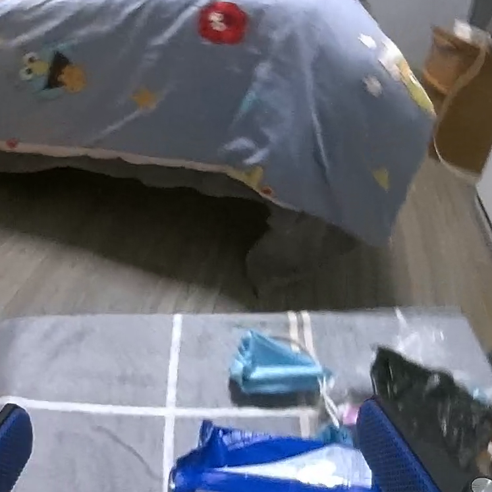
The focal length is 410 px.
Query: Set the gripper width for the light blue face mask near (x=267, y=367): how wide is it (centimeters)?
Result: 4.5cm.
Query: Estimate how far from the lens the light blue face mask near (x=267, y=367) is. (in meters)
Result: 0.333m.
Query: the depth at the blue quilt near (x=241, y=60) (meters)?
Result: 0.528m.
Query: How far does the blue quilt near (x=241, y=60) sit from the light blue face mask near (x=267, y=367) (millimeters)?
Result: 449mm.
